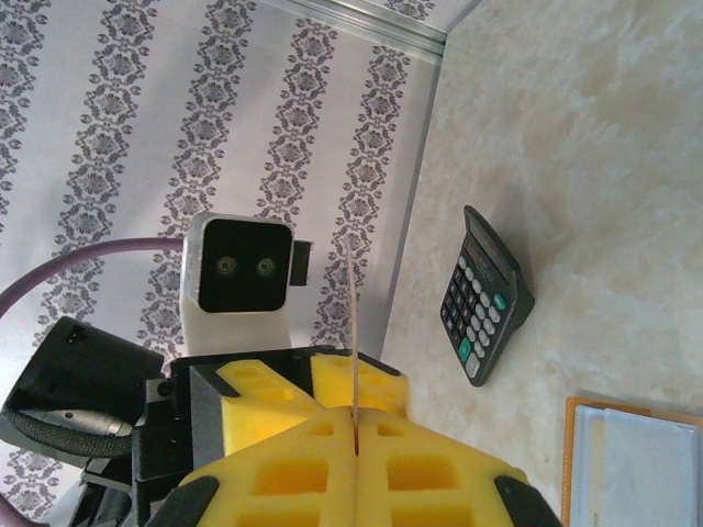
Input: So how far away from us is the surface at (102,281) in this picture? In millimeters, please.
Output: 631 millimeters
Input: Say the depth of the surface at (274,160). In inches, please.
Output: 27.4 inches
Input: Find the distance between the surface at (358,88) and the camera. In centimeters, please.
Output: 72.5 centimeters
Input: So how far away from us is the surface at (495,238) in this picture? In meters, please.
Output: 0.373 meters
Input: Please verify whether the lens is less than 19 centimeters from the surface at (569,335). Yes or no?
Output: no
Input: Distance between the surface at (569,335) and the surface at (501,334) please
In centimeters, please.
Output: 6.0 centimeters
